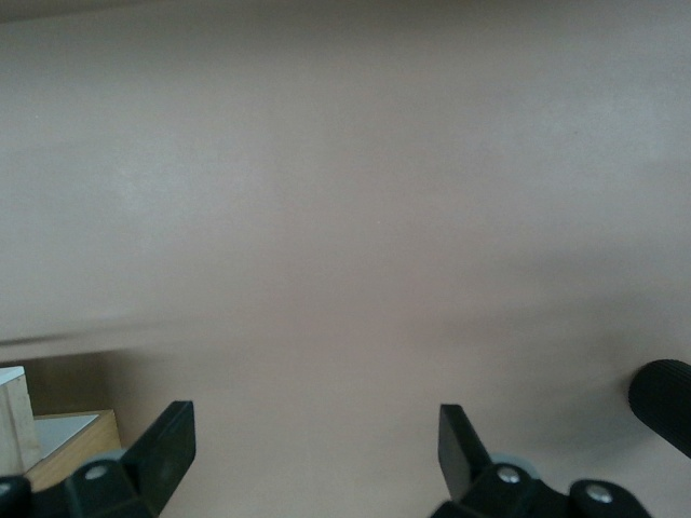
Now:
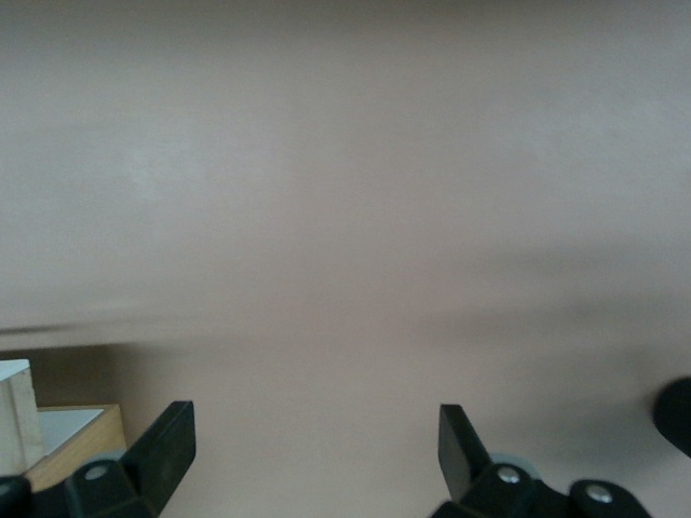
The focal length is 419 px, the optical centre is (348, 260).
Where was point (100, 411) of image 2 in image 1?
[95, 417]
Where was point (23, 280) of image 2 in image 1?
[17, 292]
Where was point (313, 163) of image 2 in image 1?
[291, 170]
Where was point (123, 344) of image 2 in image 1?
[116, 351]
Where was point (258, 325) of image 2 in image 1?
[245, 327]
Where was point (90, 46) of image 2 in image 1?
[75, 68]
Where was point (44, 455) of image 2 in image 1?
[41, 459]
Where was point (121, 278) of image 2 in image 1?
[112, 288]
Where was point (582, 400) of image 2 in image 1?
[559, 389]
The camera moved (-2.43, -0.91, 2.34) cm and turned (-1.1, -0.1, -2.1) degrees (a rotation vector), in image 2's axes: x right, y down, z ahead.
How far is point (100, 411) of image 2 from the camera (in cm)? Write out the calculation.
Same point in image 1: (95, 417)
Lens distortion: small
Without the rotation = (95, 417) rotated by (1.1, 0.1, 2.1) degrees = (92, 398)
Parallax in y = 398 - 411 = -13 px
Pixels from centre = 398 - 260 = 138 px
Depth = (focal length × move down - pixels from centre × move ahead) / parallax = (419 × (-0.91) - 138 × 2.34) / (-13) = (-381.29 - 322.92) / (-13) = -704.21 / (-13) = 54.2 cm
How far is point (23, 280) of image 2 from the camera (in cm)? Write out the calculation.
Same point in image 1: (17, 292)
Lens distortion: small
Without the rotation = (17, 292) rotated by (1.1, 0.1, 2.1) degrees = (18, 272)
Parallax in y = 272 - 280 = -8 px, too small to triangulate
Estimated depth ≈ 53.7 cm
